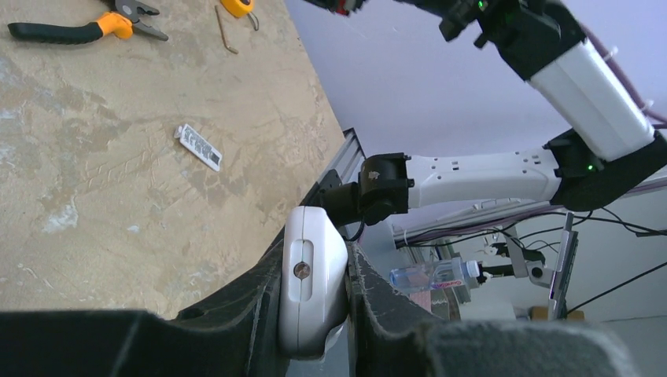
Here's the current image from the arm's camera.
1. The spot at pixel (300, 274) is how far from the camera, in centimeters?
10.1 cm.
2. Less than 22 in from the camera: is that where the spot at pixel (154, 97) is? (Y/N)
Y.
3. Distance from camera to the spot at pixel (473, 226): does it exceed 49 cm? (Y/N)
Y.
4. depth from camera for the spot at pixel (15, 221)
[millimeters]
196 mm.
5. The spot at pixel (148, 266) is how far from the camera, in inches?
10.2 in.
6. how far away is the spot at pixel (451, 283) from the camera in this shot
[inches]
26.8 in.
